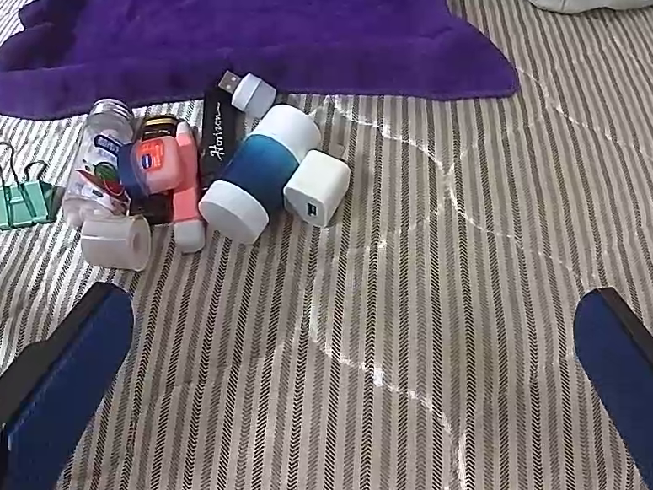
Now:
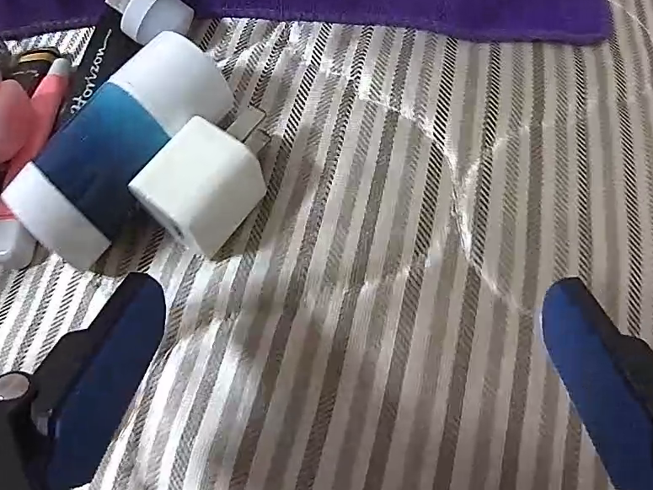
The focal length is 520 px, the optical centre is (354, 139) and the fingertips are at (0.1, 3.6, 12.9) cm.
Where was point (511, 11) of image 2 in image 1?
[458, 82]
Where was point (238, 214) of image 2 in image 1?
[338, 201]
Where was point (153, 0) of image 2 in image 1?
[256, 85]
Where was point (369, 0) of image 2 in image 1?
[377, 82]
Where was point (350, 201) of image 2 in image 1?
[393, 190]
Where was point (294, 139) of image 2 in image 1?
[354, 160]
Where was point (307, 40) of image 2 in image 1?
[346, 105]
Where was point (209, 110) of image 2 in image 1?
[314, 146]
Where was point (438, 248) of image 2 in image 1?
[441, 207]
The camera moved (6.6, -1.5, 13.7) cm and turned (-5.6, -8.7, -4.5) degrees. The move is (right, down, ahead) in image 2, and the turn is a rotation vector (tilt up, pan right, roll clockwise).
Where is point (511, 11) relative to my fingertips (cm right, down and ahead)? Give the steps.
Same point in image 1: (458, 82)
Lens distortion: too large to triangulate
Depth by eye ≈ 17.8 cm
Right of the camera ≈ 5.7 cm
Down from the camera ≈ -4.6 cm
Offset = (right, down, depth) - fingertips = (5.7, -4.6, 17.8) - (0.1, 3.6, 12.9) = (5.6, -8.2, 4.9) cm
Between the fingers? no
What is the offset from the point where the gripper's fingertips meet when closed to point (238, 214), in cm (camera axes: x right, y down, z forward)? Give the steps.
Same point in image 1: (338, 201)
Lens distortion: small
Without the rotation = (338, 201) rotated by (5.6, 8.7, 4.5) degrees = (414, 152)
Parallax in x = 414 - 238 = 176 px
Pixels from centre = 414 - 354 = 60 px
Depth = (focal length * move right - pixels from centre * move ahead) / parallax = (520 * 6.6 - 60 * 13.7) / 176 = (3432 - 822) / 176 = 2610 / 176 = 14.8 cm
Right of the camera = (x - centre x) * depth / focal length = (238 - 354) * 14.8 / 520 = -3.3 cm
Down from the camera = (y - centre y) * depth / focal length = (214 - 139) * 14.8 / 520 = 2.1 cm
Offset = (right, down, depth) - fingertips = (-3.3, 2.1, 14.8) - (0.1, 3.6, 12.9) = (-3.4, -1.5, 1.9) cm
Between the fingers? no
